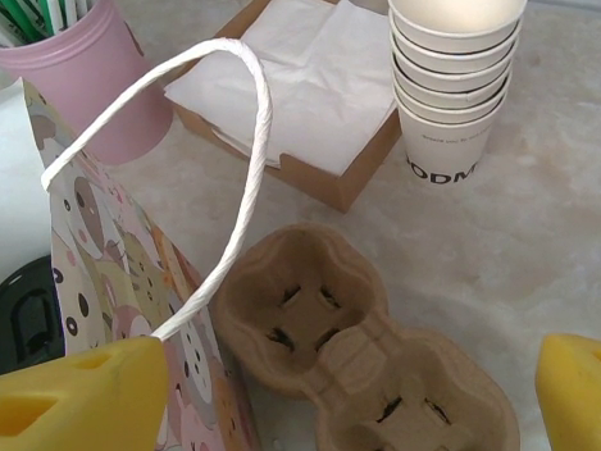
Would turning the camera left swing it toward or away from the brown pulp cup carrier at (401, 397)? away from
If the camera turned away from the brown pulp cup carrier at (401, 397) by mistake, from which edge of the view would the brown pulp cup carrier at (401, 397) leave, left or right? right
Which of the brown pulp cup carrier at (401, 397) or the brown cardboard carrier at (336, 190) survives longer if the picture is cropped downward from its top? the brown pulp cup carrier
